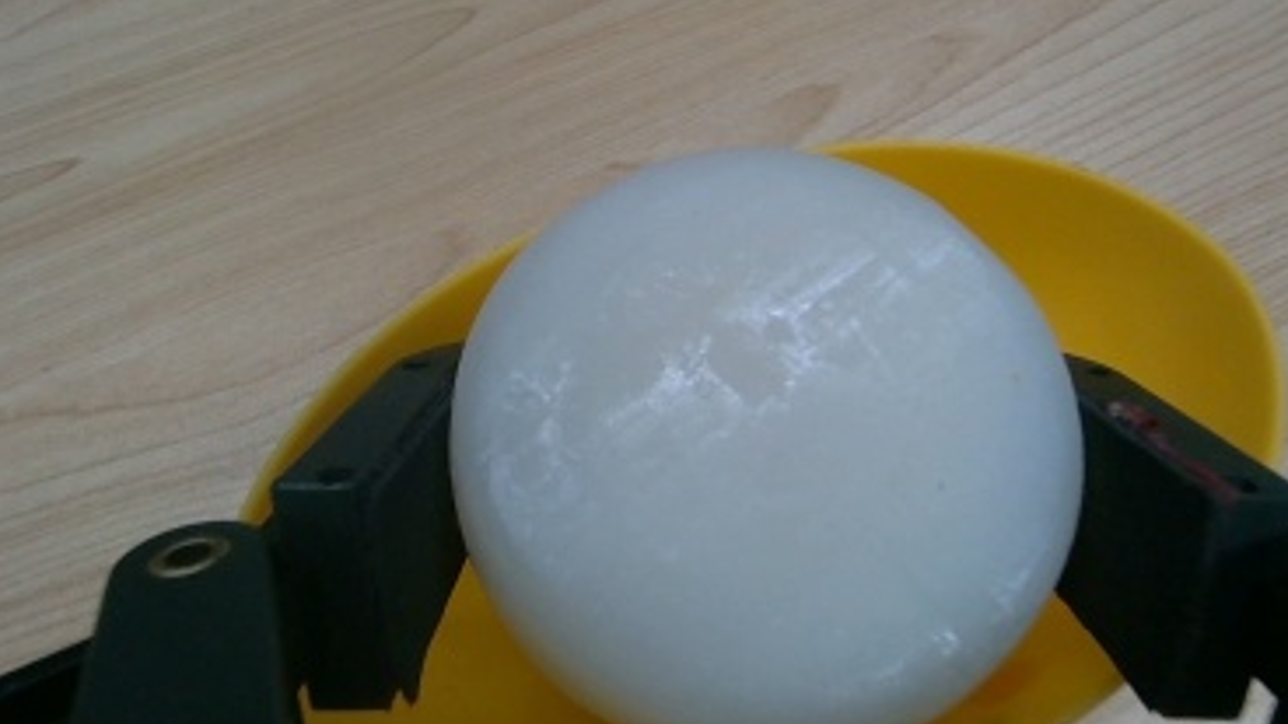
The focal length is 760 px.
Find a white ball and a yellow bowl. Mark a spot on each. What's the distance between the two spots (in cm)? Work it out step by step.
White ball: pixel (768, 428), depth ~ 6.8 cm
Yellow bowl: pixel (1139, 288), depth ~ 10.1 cm
Gap in the image plane ~ 5.6 cm
Depth gap = 10.1 - 6.8 = 3.3 cm
Total distance = sqrt(gap in the image plane**2 + depth gap**2) = sqrt(5.6**2 + 3.3**2) = 6.5 cm
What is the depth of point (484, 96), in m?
0.179
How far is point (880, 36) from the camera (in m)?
0.184
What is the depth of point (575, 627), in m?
0.067
